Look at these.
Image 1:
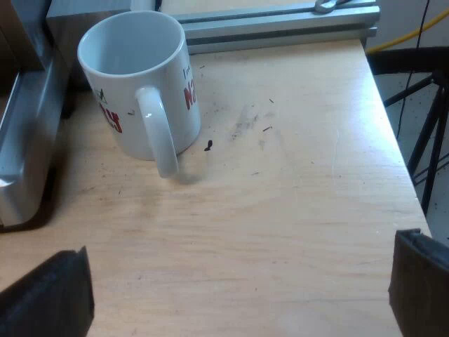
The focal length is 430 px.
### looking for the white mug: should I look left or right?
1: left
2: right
1

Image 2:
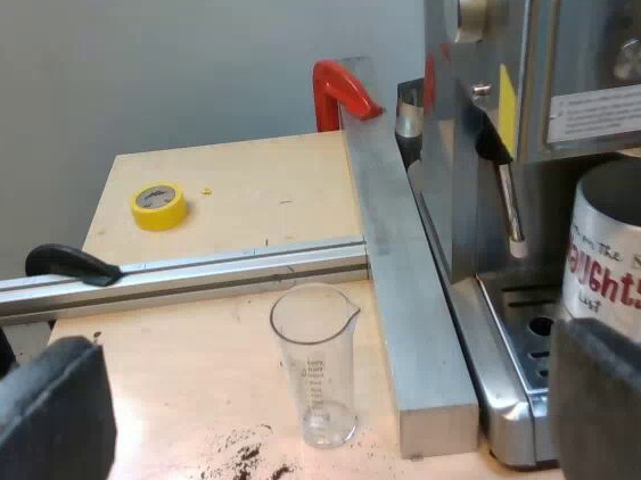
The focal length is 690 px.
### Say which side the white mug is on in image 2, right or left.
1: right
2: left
1

